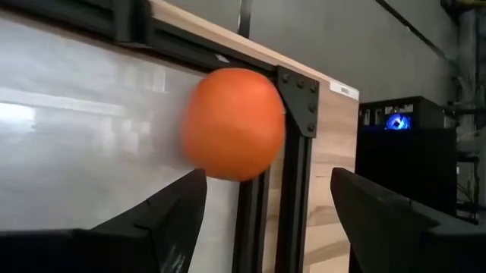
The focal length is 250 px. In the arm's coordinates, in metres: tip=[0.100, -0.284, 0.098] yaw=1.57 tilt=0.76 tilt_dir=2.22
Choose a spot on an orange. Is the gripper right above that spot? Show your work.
Orange: at (233, 123)
Spot straight below the gripper: (211, 172)
Error right in the image ≈ 0.006 m
Error up in the image ≈ 0.028 m
Image right, in the arm's axes = (cos(yaw), sin(yaw)) = (cos(1.57), sin(1.57)) = (0.001, 1.000)
Image up, in the arm's axes = (-sin(yaw), cos(yaw)) = (-1.000, 0.001)
Move = error right × image right + error up × image up = 0.006 × (0.001, 1.000) + 0.028 × (-1.000, 0.001) = (-0.028, 0.006) m
Goal = tip + move = (0.100, -0.284) + (-0.028, 0.006) = (0.072, -0.278) m
Length of the move = √((-0.028)² + 0.006²) = 0.029 m
Lined up (within 0.02 m)? 0.029 ≥ 0.02, so no
